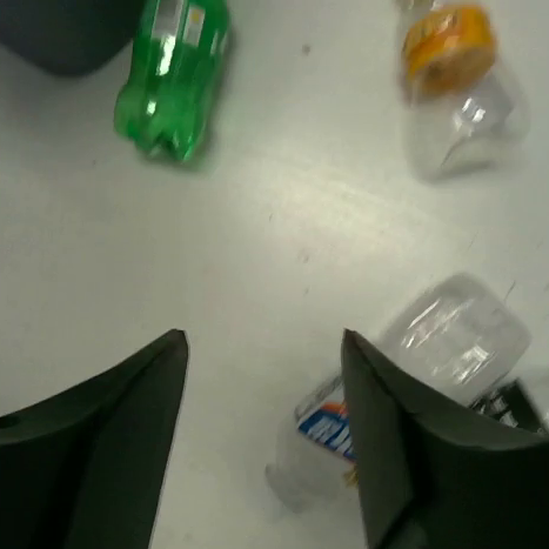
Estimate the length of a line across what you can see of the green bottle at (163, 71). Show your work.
Actual span ≈ 5.8 cm
Endpoints: (131, 62), (215, 86)
Apparent span = √((215 − 131)² + (86 − 62)²) = 87 px
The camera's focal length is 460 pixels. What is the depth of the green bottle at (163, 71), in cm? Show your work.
Depth = focal length × actual span / apparent span = 460 × 5.8 / 87 = 30.7 cm
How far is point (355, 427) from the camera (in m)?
0.12
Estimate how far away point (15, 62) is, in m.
0.38
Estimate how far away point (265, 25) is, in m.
0.35
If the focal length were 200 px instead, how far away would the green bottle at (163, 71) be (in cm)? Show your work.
Depth = focal length × actual span / apparent span = 200 × 5.8 / 87 = 13.3 cm
